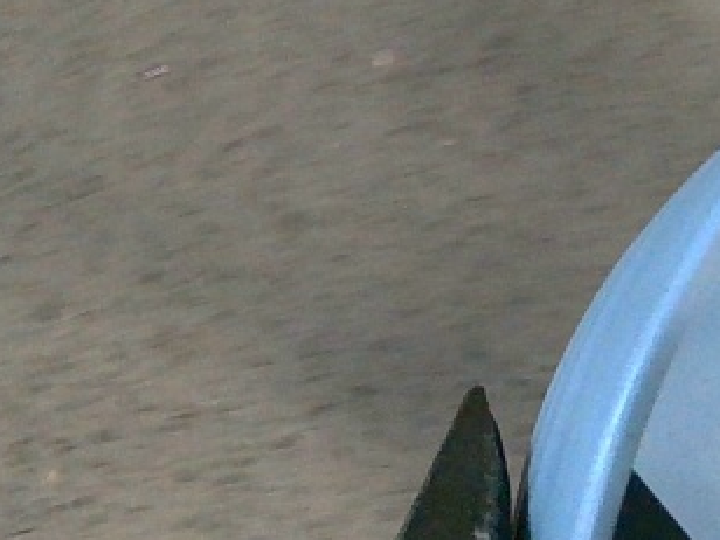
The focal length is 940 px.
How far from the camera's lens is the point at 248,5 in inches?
8.92

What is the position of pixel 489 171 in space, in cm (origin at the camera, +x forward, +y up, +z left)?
(23.7, 2.5, -3.3)

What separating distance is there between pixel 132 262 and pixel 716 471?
12.7 centimetres

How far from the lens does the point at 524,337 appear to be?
0.749 ft

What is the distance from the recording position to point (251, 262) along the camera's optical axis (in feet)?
0.695

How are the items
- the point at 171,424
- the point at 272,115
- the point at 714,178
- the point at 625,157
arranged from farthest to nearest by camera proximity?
the point at 625,157 → the point at 272,115 → the point at 171,424 → the point at 714,178

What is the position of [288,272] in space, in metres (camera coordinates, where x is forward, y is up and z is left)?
(0.214, 0.000, 0.016)

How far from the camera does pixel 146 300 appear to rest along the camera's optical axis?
0.665 feet

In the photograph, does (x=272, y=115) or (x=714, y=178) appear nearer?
(x=714, y=178)

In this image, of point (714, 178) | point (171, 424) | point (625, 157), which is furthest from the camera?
point (625, 157)

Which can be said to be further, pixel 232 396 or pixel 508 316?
pixel 508 316

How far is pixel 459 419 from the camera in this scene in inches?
3.66

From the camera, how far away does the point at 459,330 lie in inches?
8.81

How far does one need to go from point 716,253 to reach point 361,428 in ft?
0.477

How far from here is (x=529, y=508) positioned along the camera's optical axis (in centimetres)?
8.0

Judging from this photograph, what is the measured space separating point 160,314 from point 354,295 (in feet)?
0.144

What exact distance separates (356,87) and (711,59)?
4.48 inches

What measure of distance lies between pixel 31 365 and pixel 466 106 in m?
0.121

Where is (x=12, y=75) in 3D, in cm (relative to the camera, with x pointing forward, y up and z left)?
(20.5, 4.2, 7.5)

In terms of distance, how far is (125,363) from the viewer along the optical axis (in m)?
0.198

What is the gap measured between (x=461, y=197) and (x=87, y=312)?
0.304 feet

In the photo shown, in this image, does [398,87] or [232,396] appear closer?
[232,396]

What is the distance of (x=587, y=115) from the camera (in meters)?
0.250
